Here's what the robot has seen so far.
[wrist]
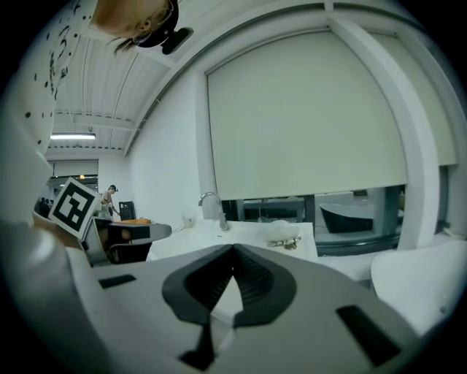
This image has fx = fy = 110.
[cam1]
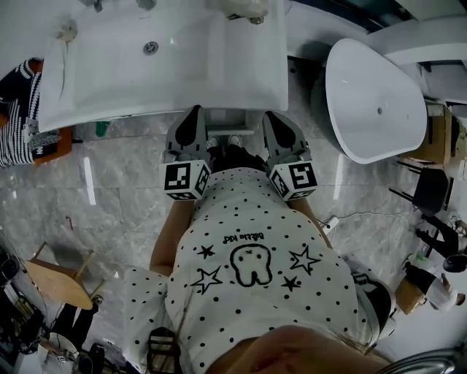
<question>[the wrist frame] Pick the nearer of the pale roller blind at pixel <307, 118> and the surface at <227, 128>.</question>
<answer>The pale roller blind at pixel <307, 118></answer>
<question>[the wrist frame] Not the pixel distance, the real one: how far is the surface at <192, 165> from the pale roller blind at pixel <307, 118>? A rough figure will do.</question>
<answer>Roughly 94 centimeters</answer>
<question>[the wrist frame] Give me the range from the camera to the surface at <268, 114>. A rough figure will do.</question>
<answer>Roughly 70 centimeters</answer>
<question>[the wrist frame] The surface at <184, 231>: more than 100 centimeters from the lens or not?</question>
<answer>No</answer>
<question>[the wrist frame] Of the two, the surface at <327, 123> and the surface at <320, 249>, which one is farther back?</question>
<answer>The surface at <320, 249></answer>
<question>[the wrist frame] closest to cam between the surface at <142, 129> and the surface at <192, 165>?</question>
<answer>The surface at <192, 165></answer>
